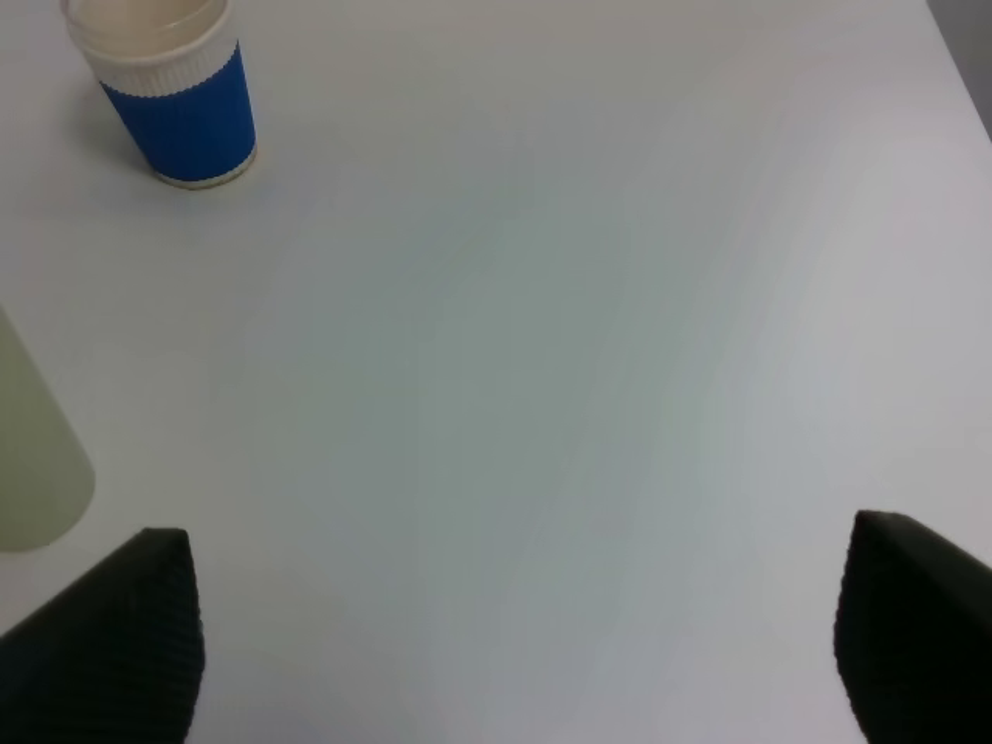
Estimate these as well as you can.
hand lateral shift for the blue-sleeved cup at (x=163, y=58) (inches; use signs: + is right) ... -5.8
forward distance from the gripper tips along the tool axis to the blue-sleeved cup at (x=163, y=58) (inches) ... 13.1
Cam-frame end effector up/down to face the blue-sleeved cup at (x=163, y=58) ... up
